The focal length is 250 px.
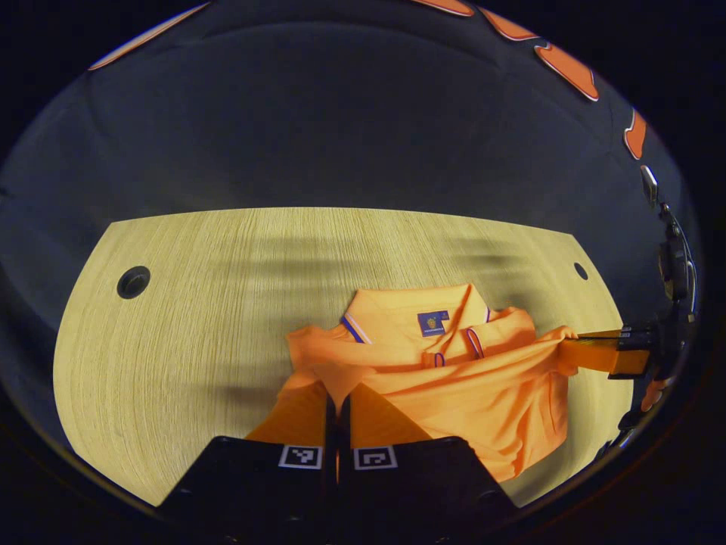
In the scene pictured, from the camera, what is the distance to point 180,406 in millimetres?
143

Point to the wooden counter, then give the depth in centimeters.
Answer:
(178, 317), 20.5 centimeters

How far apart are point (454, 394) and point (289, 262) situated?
0.817ft

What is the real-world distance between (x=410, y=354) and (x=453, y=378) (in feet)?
0.17

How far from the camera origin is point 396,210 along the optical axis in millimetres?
396

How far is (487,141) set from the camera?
25.2cm

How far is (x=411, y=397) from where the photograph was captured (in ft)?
0.57

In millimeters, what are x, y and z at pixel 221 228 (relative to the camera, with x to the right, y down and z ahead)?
(-204, -74, 304)

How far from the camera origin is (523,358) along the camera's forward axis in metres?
0.21

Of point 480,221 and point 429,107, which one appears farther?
point 480,221

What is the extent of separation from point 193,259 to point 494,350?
393mm

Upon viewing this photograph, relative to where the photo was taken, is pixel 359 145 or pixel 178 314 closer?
pixel 178 314

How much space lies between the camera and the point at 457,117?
0.731ft

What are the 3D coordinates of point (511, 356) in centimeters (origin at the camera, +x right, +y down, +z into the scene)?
(16.3, 10.0, 21.0)

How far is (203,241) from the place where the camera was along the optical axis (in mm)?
282

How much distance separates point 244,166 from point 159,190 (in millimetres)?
153

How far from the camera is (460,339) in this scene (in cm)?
23.9

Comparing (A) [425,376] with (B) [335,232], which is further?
(B) [335,232]
